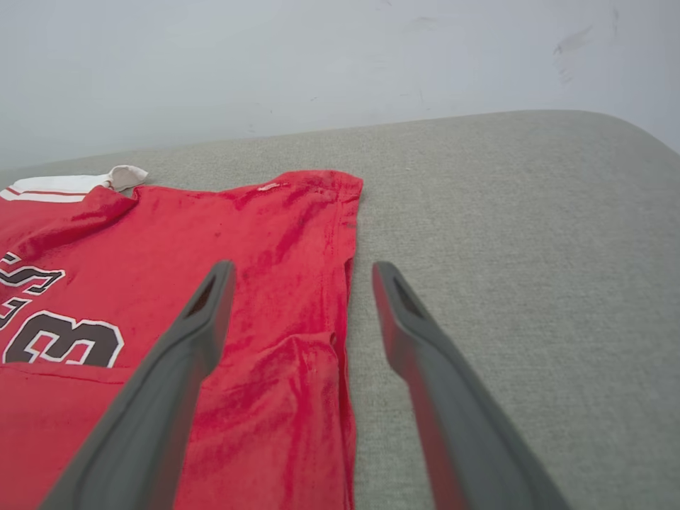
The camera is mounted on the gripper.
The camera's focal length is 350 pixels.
[request] How far is the point at (514, 351) from where the picture was taken?
(a) 286 millimetres
(b) 130 millimetres
(c) 426 millimetres
(d) 193 millimetres
[reply] d
[request] Could you estimate how far the point at (273, 273) is from the camera?
(a) 231 millimetres
(b) 386 millimetres
[reply] a
[request] Please tell me the depth of the point at (188, 110) as seen from the camera.
(a) 3696 millimetres
(b) 537 millimetres
(c) 1942 millimetres
(d) 1021 millimetres
[reply] b
[request] Could you check if the point at (618, 261) is closer to the camera than 100 millimetres?
(a) No
(b) Yes
[reply] a
[request] What is the direct line distance between the point at (180, 343) and the point at (514, 351)?
(a) 177 millimetres
(b) 92 millimetres
[reply] a
[request] Which is the more faraway one, the point at (180, 343) or the point at (549, 359)?
(a) the point at (180, 343)
(b) the point at (549, 359)
[reply] b
[request] What distance is the point at (346, 122) from the camera at?
(a) 566 millimetres
(b) 1104 millimetres
(c) 2156 millimetres
[reply] a
[request] How far is the point at (549, 359) away from the point at (273, 273)?
(a) 107 millimetres
(b) 386 millimetres
(c) 164 millimetres
(d) 251 millimetres
[reply] c
